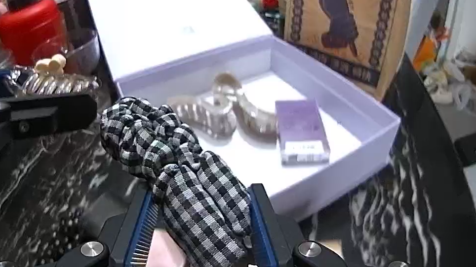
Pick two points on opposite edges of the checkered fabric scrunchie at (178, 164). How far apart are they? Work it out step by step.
Physical size: about 3.0 cm
Edges: (158, 206), (221, 159)
Size in pixels = sqrt((221 - 158)^2 + (206 - 159)^2) = 79 px
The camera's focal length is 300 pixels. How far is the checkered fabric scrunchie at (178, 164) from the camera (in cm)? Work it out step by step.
Depth = focal length * physical size / size in pixels = 300 * 3.0 / 79 = 11.4 cm
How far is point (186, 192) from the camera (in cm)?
10.5
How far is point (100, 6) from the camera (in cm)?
41.5
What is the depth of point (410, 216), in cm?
22.2
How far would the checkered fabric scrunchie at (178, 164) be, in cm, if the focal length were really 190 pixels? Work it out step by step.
Depth = focal length * physical size / size in pixels = 190 * 3.0 / 79 = 7.2 cm
